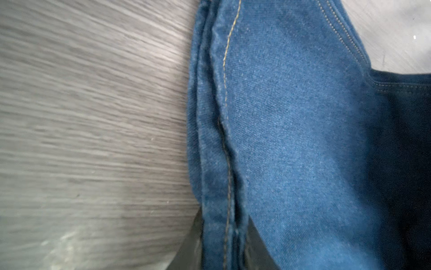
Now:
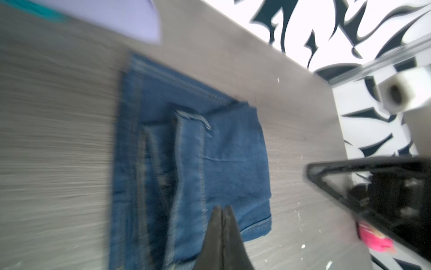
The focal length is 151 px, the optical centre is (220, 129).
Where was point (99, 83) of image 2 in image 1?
out of view
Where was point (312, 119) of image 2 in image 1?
out of view
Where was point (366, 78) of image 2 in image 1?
out of view
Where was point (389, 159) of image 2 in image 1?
moved
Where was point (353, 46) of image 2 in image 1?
out of view
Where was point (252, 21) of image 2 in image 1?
out of view
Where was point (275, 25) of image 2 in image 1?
out of view
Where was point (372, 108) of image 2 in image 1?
out of view
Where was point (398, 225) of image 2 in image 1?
moved
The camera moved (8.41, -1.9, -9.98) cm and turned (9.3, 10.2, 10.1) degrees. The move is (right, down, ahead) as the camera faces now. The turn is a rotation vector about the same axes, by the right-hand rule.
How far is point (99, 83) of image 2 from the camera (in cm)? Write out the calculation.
Same point in image 1: out of view, so can't triangulate
Depth: about 19.1 cm
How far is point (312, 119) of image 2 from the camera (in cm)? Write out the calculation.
Same point in image 1: out of view, so can't triangulate
Depth: about 49.9 cm
